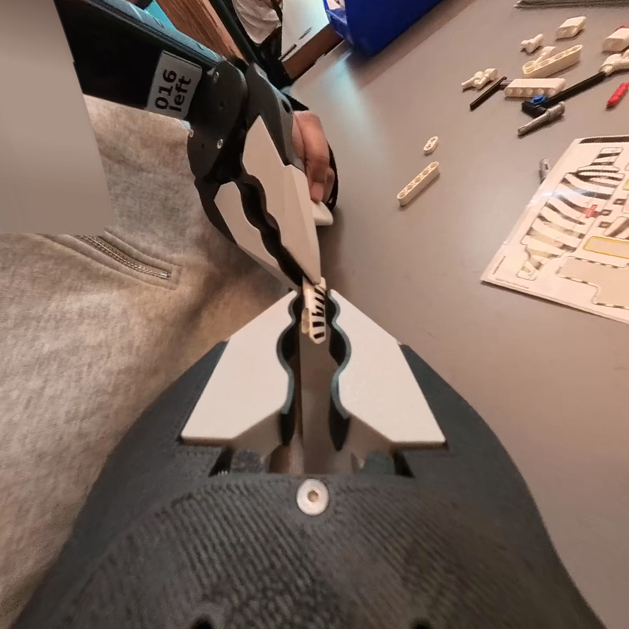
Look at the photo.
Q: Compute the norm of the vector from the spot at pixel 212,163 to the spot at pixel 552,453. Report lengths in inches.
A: Around 9.4 in
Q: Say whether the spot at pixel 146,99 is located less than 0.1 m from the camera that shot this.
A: No
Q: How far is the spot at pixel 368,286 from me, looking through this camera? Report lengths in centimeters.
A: Around 19.6 cm
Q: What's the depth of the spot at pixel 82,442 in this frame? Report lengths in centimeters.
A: Around 12.7 cm
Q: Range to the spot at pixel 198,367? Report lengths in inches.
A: Around 3.3 in
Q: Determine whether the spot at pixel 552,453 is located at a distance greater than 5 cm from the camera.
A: Yes
